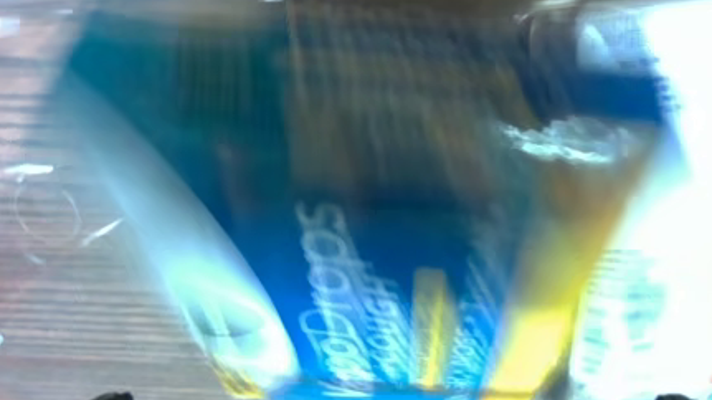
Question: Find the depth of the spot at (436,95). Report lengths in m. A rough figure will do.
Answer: Approximately 0.13 m.

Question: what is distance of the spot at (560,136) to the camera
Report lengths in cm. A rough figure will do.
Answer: Its depth is about 13 cm.

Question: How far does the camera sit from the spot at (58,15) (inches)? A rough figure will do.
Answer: Depth: 6 in.

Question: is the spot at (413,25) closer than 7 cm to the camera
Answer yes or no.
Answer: No.

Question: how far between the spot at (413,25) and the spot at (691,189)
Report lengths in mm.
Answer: My estimate is 87 mm.

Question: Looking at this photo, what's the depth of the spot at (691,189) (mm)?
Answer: It's about 142 mm away.

